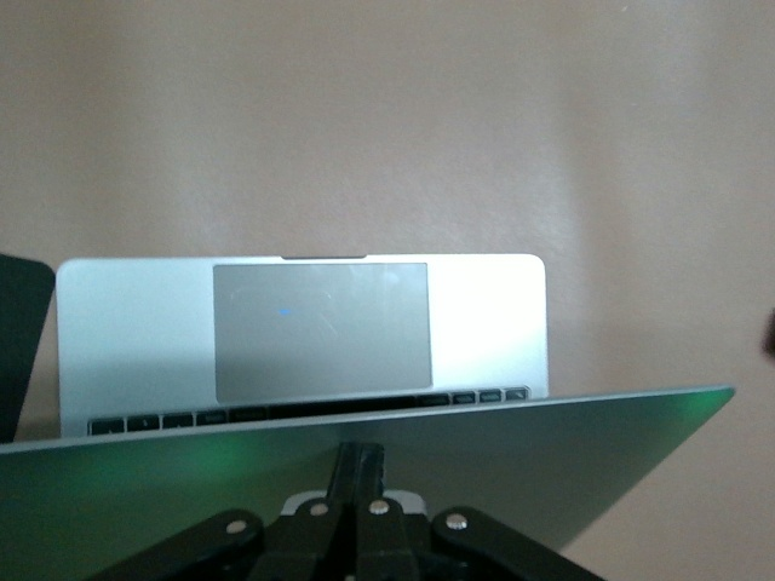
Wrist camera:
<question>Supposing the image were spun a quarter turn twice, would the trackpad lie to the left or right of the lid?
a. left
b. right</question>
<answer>b</answer>
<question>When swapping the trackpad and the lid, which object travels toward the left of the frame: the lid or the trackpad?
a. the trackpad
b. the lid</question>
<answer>b</answer>
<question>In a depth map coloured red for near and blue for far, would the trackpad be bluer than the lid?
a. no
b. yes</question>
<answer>b</answer>
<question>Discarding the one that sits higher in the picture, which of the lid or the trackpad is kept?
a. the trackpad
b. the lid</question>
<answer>b</answer>
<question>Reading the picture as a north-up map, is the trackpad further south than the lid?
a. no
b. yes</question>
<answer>a</answer>
